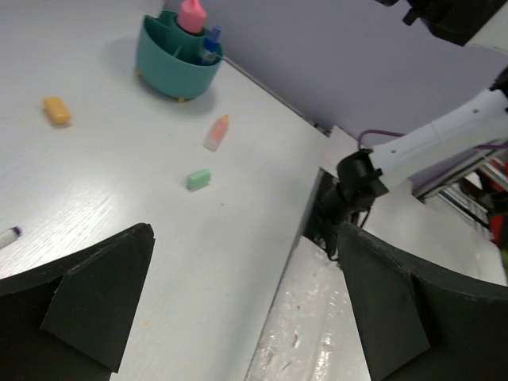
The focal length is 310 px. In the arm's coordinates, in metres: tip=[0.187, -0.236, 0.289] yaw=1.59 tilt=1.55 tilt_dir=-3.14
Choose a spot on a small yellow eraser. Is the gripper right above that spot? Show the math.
Small yellow eraser: pixel (57, 111)
Spot straight below the gripper: (142, 346)
Gap right in the image: about -0.185 m
Gap up in the image: about 0.287 m
Image right, in the arm's axes = (cos(yaw), sin(yaw)) = (cos(1.59), sin(1.59)) = (-0.019, 1.000)
Image up, in the arm's axes = (-sin(yaw), cos(yaw)) = (-1.000, -0.019)
Move = gap right * image right + gap up * image up = -0.185 * (-0.019, 1.000) + 0.287 * (-1.000, -0.019) = (-0.283, -0.190) m
Goal = tip + move = (0.187, -0.236) + (-0.283, -0.190) = (-0.096, -0.426) m
Distance to move = sqrt((-0.283)^2 + (-0.190)^2) = 0.341 m
Lined up (within 0.02 m)? 0.341 >= 0.02, so no
